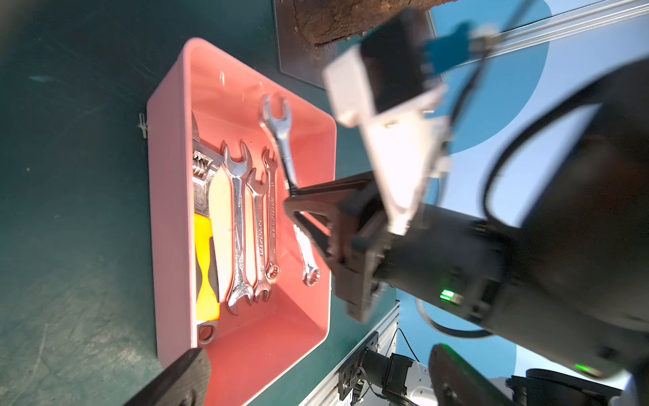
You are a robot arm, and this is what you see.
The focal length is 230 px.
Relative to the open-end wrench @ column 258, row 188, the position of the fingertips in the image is lower.
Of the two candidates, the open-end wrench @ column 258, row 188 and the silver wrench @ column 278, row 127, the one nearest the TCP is the silver wrench.
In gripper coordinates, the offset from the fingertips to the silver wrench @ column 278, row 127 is 3.5 centimeters left, 6.1 centimeters up and 12.8 centimeters forward.
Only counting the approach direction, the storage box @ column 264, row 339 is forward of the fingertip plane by 9.7 centimeters.
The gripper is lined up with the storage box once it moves 6.1 centimeters left and 13.8 centimeters down.
